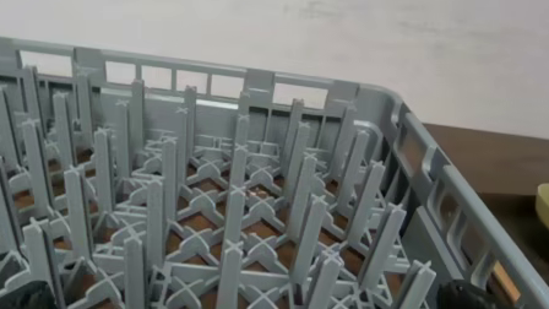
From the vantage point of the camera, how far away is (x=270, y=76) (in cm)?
44.1

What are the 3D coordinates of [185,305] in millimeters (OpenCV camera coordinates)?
(-61, 104, 266)

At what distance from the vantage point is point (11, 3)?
0.526 m

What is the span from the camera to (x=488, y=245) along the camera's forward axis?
0.822ft

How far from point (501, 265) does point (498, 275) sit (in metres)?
0.024

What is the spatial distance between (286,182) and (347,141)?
0.380 ft

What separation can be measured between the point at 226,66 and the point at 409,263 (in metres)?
0.266

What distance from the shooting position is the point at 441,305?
0.092 m

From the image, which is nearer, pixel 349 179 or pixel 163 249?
pixel 163 249

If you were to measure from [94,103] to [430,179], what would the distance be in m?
0.358

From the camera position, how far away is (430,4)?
564 millimetres

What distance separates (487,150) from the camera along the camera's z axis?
23.54 inches

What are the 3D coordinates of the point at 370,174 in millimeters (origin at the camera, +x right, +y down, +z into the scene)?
(74, 16, 317)

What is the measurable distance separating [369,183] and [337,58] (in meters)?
0.317

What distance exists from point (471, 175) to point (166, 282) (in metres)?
0.412

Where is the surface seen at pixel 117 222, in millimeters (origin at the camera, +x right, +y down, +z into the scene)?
(-131, 57, 320)

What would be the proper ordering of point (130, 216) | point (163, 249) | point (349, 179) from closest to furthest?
point (163, 249), point (130, 216), point (349, 179)

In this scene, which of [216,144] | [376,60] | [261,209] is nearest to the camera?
[261,209]

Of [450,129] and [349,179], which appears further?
[450,129]

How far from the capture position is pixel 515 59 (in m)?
0.610

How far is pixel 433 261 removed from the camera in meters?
0.306

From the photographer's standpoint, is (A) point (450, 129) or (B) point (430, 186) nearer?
(B) point (430, 186)

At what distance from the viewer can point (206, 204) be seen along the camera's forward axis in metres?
0.357
